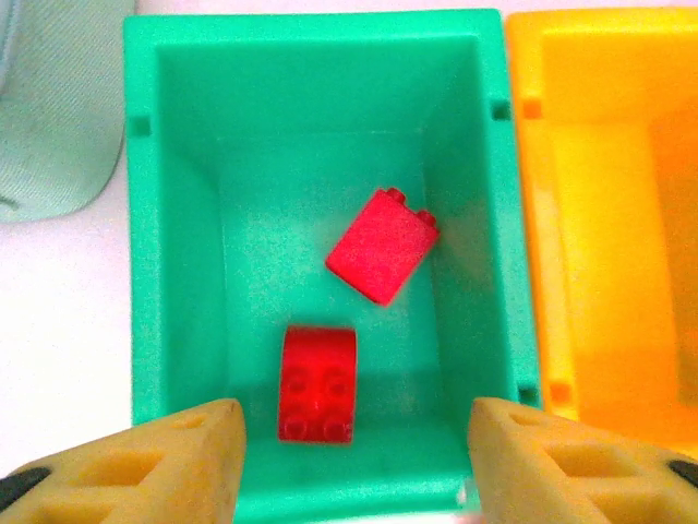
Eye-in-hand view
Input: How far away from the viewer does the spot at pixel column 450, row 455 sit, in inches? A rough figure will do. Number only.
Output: 7
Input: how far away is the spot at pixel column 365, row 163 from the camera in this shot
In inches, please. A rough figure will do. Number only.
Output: 8
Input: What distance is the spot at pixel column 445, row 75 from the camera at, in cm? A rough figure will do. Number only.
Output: 16
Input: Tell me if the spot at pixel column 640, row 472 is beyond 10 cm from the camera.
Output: No.
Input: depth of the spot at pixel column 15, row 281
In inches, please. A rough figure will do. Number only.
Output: 8
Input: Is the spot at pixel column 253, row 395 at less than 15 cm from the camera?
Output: No.
